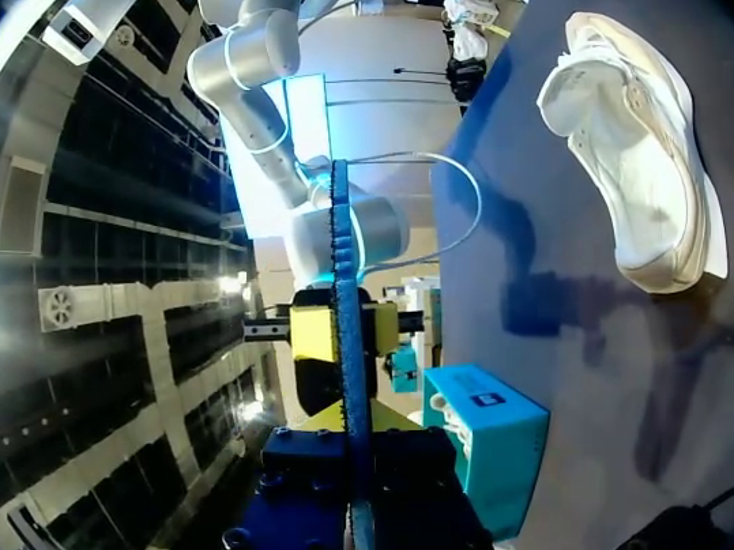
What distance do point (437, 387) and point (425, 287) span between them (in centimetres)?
130.7

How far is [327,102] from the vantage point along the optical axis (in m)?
1.458

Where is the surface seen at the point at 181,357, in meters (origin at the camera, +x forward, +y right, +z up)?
(4.154, -3.256, -1.412)

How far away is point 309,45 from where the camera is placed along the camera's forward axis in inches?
75.25

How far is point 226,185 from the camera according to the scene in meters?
5.699

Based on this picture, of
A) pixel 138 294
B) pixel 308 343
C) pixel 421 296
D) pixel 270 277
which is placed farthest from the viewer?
pixel 138 294

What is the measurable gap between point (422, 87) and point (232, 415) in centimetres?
660.8

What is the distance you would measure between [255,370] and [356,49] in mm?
6838

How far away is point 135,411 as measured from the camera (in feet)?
9.335

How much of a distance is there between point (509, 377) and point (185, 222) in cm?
553.9

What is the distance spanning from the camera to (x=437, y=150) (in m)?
2.170

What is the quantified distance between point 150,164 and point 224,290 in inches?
122.91

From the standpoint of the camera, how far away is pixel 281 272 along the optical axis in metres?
2.257

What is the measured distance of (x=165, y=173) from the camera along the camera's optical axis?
12.713 ft

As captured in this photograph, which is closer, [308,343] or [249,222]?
[308,343]

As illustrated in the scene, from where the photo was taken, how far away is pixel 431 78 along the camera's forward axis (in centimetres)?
202.1

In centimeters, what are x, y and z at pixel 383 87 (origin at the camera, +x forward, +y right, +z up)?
(205.2, 14.5, 157.9)

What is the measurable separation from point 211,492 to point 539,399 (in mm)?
6326

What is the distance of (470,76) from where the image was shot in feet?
5.831

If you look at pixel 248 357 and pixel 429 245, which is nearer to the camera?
pixel 429 245

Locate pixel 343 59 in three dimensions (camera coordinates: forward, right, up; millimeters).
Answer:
(1973, -186, 1874)

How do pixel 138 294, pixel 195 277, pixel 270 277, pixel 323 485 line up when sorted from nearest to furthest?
pixel 323 485, pixel 270 277, pixel 138 294, pixel 195 277
